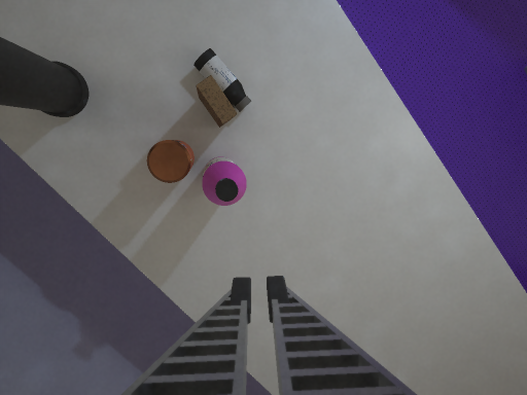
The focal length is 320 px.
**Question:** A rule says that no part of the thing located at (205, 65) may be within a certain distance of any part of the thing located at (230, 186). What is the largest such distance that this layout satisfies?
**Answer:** 9 centimetres

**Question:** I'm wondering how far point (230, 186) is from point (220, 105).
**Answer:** 13 centimetres

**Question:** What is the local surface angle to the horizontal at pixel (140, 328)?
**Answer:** 90°

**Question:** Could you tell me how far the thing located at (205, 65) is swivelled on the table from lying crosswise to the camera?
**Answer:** 48°

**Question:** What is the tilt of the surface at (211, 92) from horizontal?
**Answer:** 0°

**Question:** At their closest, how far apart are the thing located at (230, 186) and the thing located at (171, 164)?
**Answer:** 2 centimetres

